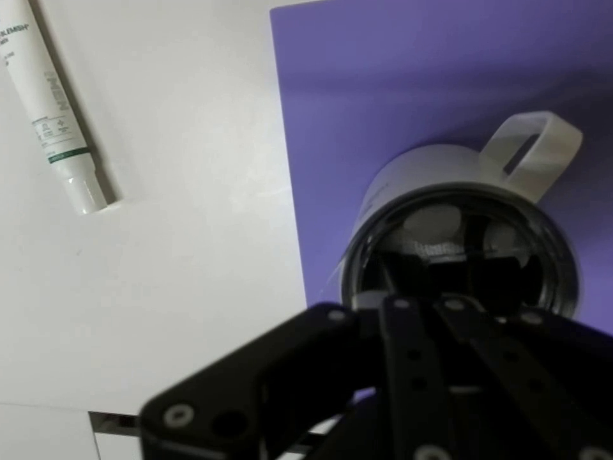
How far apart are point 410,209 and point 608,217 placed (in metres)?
0.143

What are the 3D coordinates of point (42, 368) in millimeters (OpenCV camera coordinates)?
(-201, 105, 361)

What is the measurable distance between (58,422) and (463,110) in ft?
1.238

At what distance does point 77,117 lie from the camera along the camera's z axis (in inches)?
11.36

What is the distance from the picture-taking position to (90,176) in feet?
0.942

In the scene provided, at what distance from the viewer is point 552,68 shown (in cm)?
23.0

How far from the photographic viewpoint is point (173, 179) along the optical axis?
0.290 m

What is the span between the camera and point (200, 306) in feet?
1.037

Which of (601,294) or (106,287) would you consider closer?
(601,294)

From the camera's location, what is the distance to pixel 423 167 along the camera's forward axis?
200 millimetres

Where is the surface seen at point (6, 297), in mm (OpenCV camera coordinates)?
(-218, 49, 346)

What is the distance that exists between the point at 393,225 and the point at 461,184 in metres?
0.029

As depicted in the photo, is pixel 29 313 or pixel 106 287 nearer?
pixel 106 287

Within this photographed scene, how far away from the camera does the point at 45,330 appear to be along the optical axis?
0.349 m

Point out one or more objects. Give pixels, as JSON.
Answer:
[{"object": "see-through lid", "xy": [462, 218]}]

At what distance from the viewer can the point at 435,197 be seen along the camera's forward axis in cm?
16.8

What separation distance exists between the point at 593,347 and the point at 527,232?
6.6 cm

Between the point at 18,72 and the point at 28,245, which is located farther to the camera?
the point at 28,245
